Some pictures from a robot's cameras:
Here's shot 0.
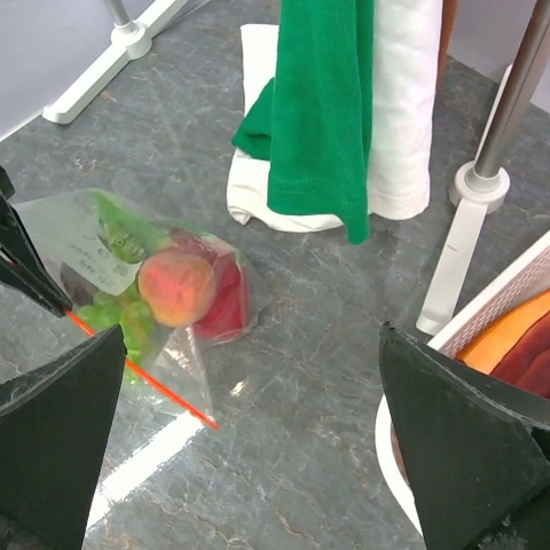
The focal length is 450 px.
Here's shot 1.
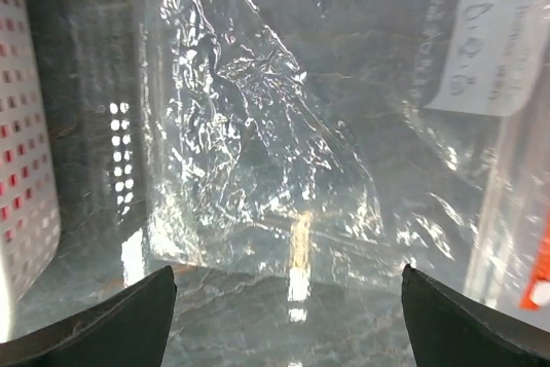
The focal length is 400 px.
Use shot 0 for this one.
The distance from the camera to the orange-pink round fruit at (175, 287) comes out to 13.9 inches.
